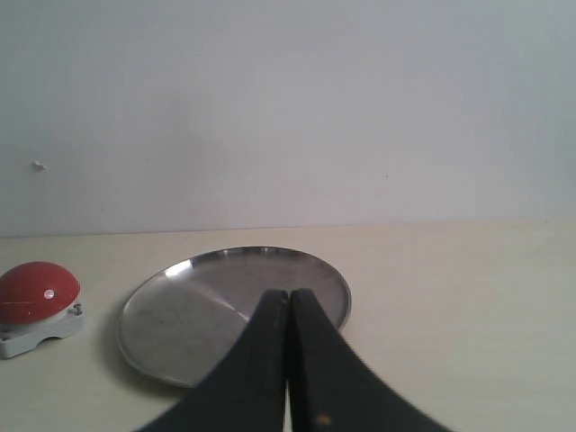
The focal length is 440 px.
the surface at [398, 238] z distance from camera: 25 in
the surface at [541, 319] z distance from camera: 18 in
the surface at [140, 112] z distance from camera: 25 in
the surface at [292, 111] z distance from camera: 25 in
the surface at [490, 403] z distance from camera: 14 in
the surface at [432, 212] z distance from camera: 27 in
